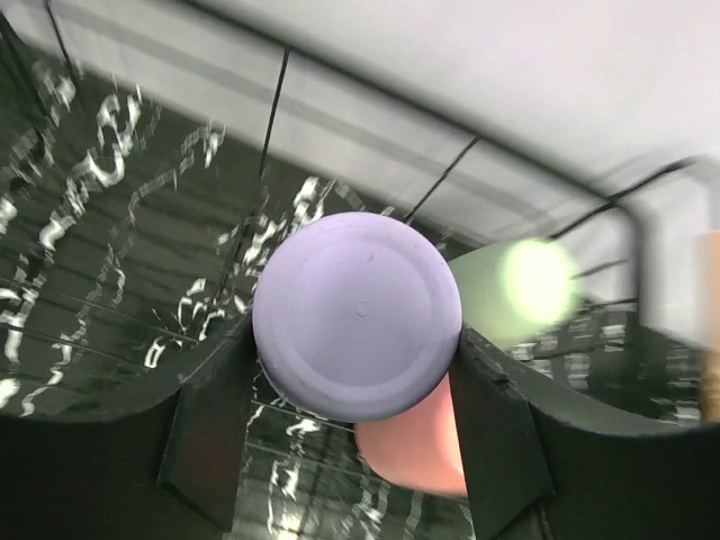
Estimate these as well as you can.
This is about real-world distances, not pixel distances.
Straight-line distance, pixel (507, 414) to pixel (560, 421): 2 centimeters.
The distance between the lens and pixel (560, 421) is 7 centimeters.
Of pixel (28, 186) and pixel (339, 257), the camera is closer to pixel (339, 257).
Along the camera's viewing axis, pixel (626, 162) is 27 centimeters out.
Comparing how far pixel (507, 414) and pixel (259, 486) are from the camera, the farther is pixel (259, 486).
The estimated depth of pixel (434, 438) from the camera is 22 centimeters.
